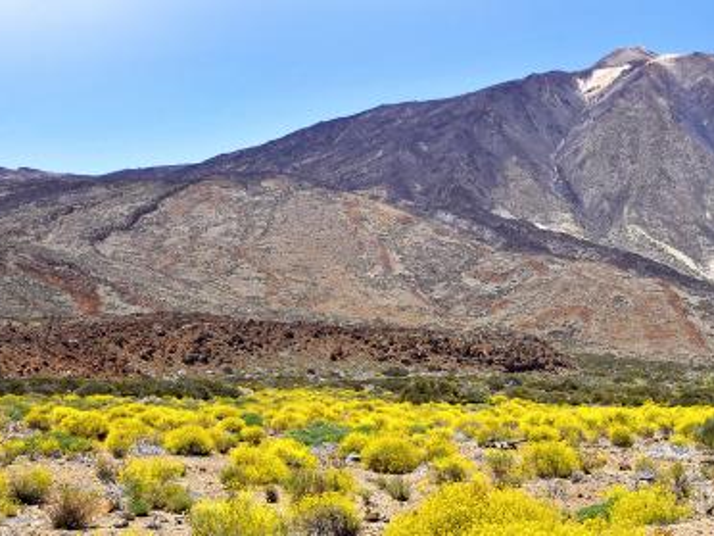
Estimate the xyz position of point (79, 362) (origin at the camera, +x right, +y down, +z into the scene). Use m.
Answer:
(-13.27, 4.52, 44.76)

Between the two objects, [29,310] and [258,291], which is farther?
[258,291]

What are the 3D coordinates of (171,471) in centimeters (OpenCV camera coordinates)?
(-271, 299, 1360)

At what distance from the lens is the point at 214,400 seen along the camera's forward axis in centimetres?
3206

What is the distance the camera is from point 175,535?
1046 centimetres

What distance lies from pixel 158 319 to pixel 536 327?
34.3m

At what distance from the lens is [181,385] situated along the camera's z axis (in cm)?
3580

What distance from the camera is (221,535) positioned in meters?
8.96

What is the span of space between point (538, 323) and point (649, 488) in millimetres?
66461

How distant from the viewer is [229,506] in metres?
9.71

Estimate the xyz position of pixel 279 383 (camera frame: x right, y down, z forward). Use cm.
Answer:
(-354, 529, 4208)

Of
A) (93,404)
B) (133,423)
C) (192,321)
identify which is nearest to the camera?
(133,423)

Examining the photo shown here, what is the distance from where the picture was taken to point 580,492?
13.0 m

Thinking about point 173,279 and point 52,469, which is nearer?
point 52,469

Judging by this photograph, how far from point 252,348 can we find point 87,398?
2177cm

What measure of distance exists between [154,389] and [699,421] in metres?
21.3

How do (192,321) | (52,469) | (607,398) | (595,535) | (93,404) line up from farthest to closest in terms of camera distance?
(192,321), (607,398), (93,404), (52,469), (595,535)

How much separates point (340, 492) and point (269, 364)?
126 feet

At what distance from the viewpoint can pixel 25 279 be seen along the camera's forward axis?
69378 millimetres

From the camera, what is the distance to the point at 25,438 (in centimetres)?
1837

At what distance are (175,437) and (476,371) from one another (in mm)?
35024

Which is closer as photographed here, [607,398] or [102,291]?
[607,398]

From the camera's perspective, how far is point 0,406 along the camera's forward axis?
26284 millimetres
